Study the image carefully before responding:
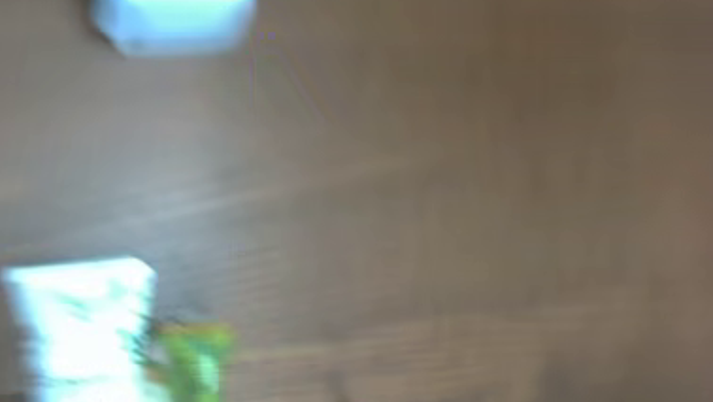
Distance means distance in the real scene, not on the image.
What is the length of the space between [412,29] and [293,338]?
266 mm

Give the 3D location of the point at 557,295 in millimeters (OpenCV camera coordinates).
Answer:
(163, 78, 525)

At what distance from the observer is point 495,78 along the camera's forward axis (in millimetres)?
539

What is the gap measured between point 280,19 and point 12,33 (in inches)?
7.27

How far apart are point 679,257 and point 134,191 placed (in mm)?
493

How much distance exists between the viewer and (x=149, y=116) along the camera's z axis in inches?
15.60

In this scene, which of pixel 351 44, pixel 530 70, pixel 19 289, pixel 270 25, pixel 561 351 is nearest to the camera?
pixel 19 289

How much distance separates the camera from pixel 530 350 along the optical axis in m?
0.50

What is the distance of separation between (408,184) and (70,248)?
0.25 m

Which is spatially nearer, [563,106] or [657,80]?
[563,106]

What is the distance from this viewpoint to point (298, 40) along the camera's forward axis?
0.46m

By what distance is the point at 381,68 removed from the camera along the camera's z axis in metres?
0.49

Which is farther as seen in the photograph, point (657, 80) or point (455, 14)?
point (657, 80)

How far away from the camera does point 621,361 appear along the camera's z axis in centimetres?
54.4

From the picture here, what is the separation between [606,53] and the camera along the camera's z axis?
60.7 centimetres

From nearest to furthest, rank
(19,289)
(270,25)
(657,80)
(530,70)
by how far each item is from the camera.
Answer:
(19,289)
(270,25)
(530,70)
(657,80)

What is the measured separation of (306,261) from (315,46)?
0.534ft

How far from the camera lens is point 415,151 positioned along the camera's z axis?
487 millimetres

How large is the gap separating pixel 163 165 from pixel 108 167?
0.115 feet

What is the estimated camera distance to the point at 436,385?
45.7 cm

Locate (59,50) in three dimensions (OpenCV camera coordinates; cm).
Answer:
(-19.2, -9.8, 37.7)

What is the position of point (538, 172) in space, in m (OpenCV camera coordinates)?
(0.151, -0.023, 0.541)

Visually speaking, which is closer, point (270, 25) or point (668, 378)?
point (270, 25)
